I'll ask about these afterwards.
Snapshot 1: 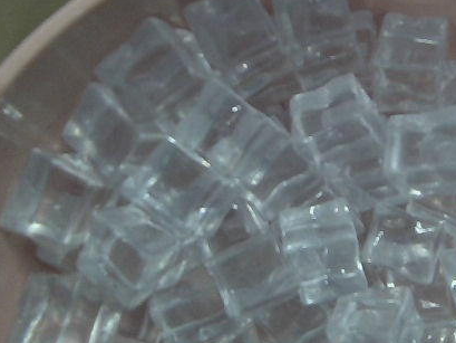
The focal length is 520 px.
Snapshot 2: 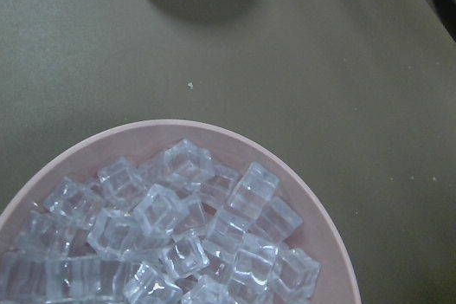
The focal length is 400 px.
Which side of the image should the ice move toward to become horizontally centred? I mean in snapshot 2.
right

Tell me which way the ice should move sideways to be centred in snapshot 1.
left

